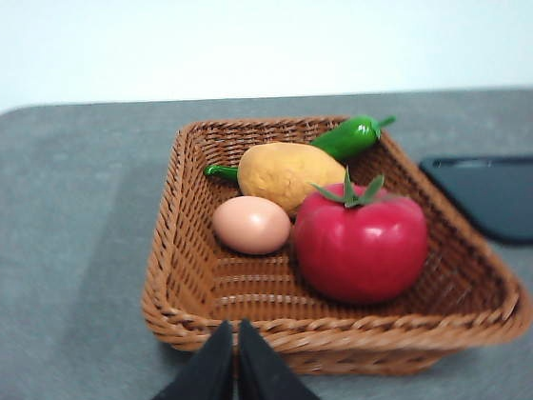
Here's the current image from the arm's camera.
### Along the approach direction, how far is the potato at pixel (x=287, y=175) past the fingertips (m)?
About 0.227 meters.

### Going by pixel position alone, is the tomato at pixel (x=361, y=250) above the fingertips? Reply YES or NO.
YES.

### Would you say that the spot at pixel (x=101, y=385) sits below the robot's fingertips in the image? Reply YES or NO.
YES.

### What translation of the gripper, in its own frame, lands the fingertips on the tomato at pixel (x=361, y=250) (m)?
0.070 meters right, 0.026 meters down and 0.120 meters forward.

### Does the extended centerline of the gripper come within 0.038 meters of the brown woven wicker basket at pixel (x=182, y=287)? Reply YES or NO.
NO

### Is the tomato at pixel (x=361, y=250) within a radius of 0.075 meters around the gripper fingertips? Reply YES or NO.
NO

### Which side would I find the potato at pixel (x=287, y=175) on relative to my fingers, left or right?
right

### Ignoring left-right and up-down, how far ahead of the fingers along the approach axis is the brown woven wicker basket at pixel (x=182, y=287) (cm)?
11.9 centimeters forward.

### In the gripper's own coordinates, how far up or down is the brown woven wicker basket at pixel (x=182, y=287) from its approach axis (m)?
0.049 meters down.

